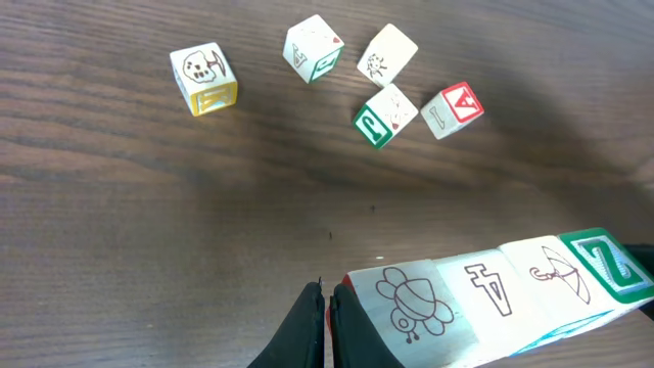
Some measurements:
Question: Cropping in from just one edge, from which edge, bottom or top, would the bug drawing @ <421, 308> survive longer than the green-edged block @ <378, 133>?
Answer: top

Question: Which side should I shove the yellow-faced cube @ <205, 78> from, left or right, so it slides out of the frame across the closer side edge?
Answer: right

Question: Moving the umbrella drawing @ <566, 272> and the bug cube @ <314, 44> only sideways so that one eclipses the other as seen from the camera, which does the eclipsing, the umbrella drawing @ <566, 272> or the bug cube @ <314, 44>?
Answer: the umbrella drawing

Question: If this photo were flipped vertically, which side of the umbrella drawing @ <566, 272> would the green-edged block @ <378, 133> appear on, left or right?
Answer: left

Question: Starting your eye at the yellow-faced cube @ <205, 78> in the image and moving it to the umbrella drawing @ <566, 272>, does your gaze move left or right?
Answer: right

